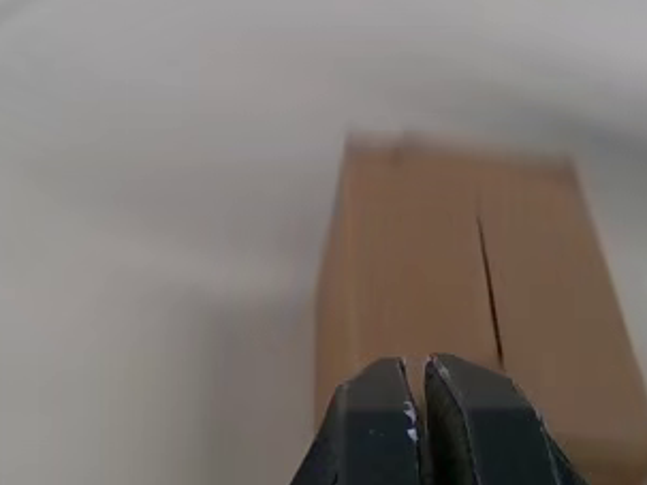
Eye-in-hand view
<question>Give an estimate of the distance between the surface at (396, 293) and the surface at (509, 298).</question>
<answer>About 29 millimetres</answer>
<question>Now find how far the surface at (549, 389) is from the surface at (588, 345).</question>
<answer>About 21 millimetres</answer>
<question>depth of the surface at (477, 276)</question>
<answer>About 204 millimetres</answer>
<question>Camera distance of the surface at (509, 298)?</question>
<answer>About 201 millimetres</answer>
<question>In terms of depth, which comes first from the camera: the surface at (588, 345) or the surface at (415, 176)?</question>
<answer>The surface at (588, 345)</answer>
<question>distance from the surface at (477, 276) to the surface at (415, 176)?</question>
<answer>About 40 millimetres</answer>
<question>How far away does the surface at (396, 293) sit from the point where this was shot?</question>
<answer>About 192 millimetres</answer>
